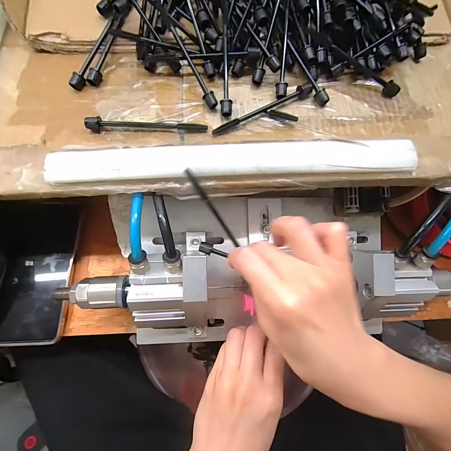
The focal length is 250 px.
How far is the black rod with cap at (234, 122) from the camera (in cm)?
22.2
